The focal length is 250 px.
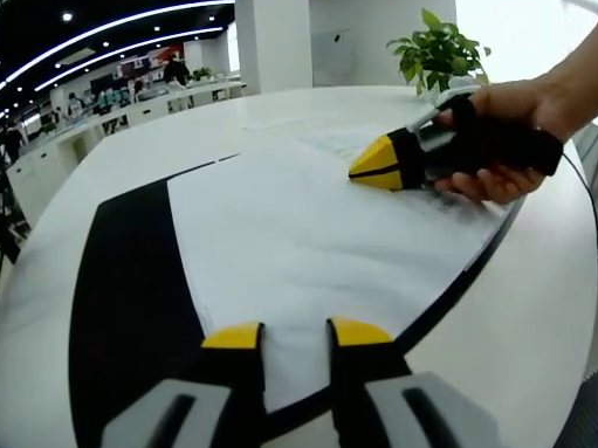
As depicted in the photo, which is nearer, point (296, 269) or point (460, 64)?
point (296, 269)

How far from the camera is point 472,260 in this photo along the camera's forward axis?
144mm

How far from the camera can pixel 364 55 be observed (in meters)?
2.477

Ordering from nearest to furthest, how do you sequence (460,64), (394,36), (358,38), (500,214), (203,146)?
1. (500,214)
2. (203,146)
3. (460,64)
4. (394,36)
5. (358,38)

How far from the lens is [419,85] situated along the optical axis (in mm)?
694

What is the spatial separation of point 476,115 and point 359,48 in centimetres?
320.2

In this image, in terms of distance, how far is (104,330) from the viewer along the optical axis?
0.382ft

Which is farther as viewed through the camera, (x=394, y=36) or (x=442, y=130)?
(x=394, y=36)

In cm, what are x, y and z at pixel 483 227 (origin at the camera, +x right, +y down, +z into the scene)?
(15.5, 0.5, 16.4)

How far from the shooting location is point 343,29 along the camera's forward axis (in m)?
2.506

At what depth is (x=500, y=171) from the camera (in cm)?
15.8

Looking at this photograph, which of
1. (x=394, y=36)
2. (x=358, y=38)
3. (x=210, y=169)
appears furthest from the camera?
(x=358, y=38)

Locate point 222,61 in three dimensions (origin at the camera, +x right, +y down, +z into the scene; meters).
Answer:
(-2.157, -4.580, 5.623)

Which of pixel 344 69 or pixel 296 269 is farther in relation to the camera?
pixel 344 69

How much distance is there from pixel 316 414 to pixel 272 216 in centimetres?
15.4

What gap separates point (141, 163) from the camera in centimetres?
36.7

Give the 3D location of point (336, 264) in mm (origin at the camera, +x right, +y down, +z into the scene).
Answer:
(24, 27, 157)

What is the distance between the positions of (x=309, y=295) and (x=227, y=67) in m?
7.602

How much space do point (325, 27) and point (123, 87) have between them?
402.7cm

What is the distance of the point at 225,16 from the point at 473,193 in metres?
7.266

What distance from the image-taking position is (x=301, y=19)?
219.6 cm

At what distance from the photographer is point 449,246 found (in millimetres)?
155

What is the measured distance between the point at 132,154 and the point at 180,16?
6420 mm
